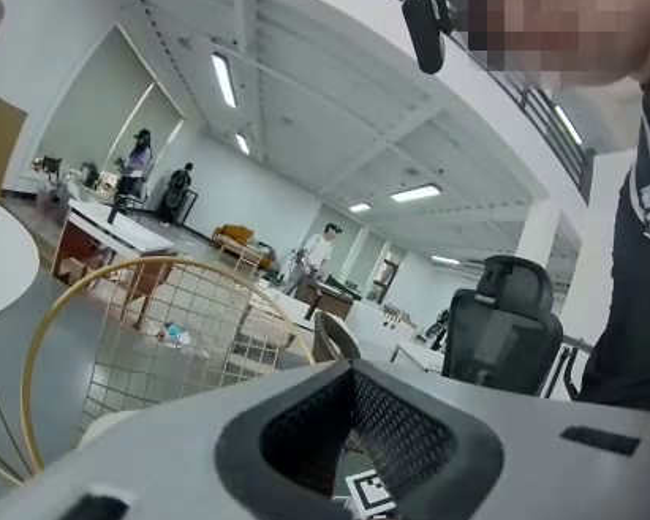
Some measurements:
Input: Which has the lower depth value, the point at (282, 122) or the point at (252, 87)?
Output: I'd say the point at (252, 87).
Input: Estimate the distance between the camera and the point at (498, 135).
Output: 1.46 m, roughly.
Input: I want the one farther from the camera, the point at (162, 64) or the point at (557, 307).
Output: The more distant is the point at (557, 307).
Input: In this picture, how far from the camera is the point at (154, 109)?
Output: It's roughly 3.75 m from the lens.
